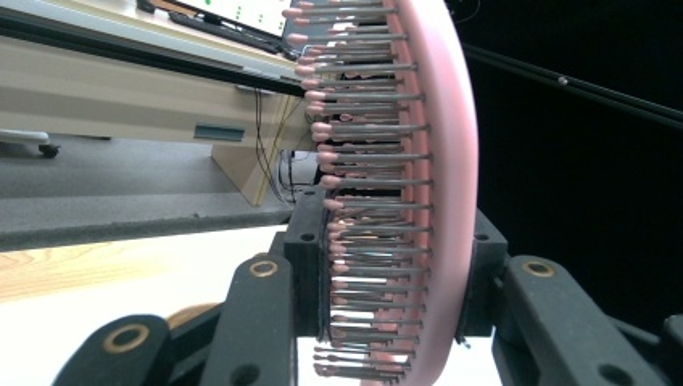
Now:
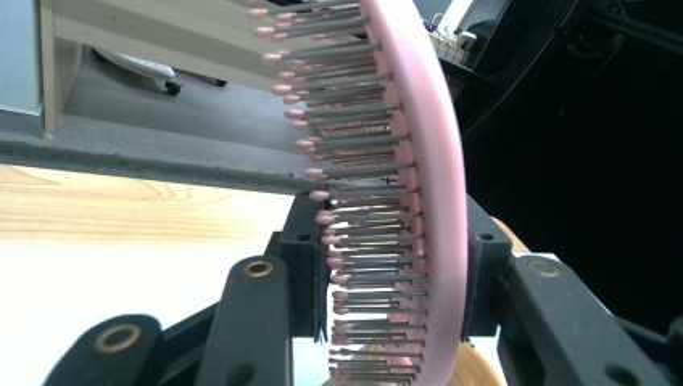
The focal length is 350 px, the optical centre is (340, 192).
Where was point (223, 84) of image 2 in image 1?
[108, 138]
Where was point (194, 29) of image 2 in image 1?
[58, 92]
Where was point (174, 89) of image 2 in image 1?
[51, 151]
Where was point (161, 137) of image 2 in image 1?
[43, 204]
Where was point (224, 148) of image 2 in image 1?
[119, 203]
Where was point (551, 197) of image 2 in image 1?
hidden
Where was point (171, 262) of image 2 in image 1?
[24, 312]
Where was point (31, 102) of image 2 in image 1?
out of view
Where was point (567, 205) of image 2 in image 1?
hidden
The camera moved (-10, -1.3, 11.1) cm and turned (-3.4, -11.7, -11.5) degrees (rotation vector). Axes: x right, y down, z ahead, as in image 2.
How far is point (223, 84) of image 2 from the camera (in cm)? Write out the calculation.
In image 1: (108, 138)
Lens distortion: small
With the camera's turn undone = (108, 138) rotated by (3.4, 11.7, 11.5) degrees = (212, 88)
Parallax in x = 212 − 223 = -11 px
Pixels from centre = 212 − 340 = -128 px
Depth = (focal length × move right − pixels from centre × move ahead) ÷ parallax = (350 × (-10) − (-128) × 11.1) ÷ (-11) = (-3500 − (-1420.8)) ÷ (-11) = -2079.2 ÷ (-11) = 189.0 cm
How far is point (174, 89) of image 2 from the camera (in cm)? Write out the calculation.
In image 1: (51, 151)
Lens distortion: small
With the camera's turn undone = (51, 151) rotated by (3.4, 11.7, 11.5) degrees = (166, 93)
Parallax in x = 166 − 174 = -8 px, too small to triangulate
Depth by eye ≈ 160.8 cm
